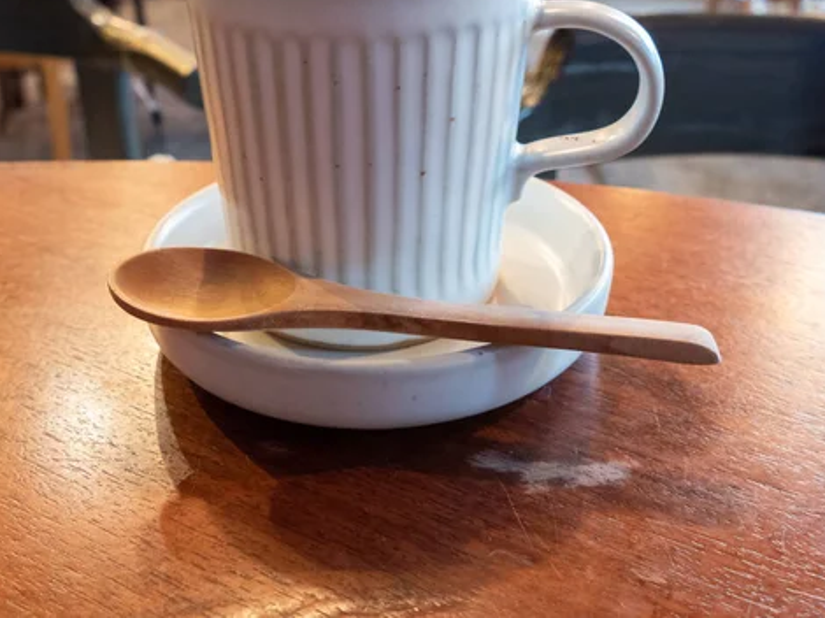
1. Check which is bigger: the spoon bowl at (x=199, y=285) or the spoon handle at (x=506, y=323).
the spoon handle
2. Estimate the physical length of the wooden spoon at (x=373, y=311) from the picture. I need it in millimeters.
approximately 141 millimetres
3. Tell me how far it is between the spoon handle at (x=506, y=323) and the spoon bowl at (x=199, y=285). I need it in millimeters.
approximately 75 millimetres
4. Can you measure the white ceramic cup at (x=385, y=97) to the wooden spoon at (x=373, y=311) (millimeters)?
approximately 49 millimetres
